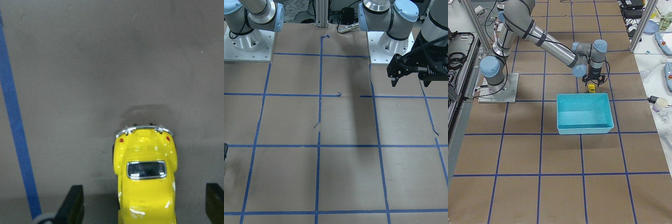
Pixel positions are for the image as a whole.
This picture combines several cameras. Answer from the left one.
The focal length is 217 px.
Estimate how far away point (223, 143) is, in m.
0.172
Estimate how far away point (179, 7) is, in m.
0.143
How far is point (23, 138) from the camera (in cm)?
17.3
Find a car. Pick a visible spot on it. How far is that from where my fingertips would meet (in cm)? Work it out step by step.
Where the fingertips would meet: pixel (143, 190), depth ≈ 16.0 cm
Car: pixel (146, 179), depth ≈ 13.9 cm
Forward = object depth - fingertip depth = 13.9 - 16.0 = -2.1 cm
Right of the fingertips ≈ 0.1 cm
Down from the fingertips ≈ -1.4 cm
Total distance = √(forward² + right² + down²) = √((-2.1)² + 0.1² + (-1.4)²) = 2.5 cm
